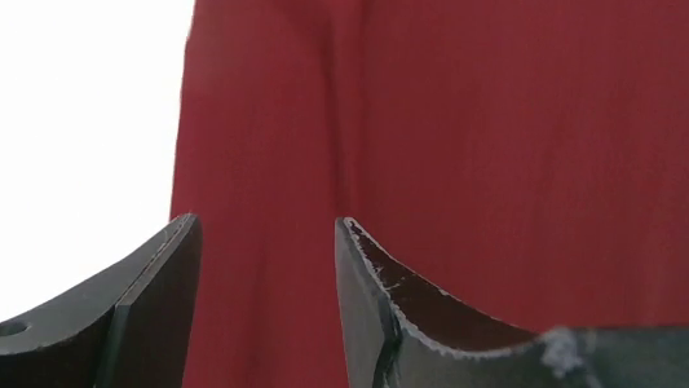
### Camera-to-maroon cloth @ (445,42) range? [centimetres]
26.7

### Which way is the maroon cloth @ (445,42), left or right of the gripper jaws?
right

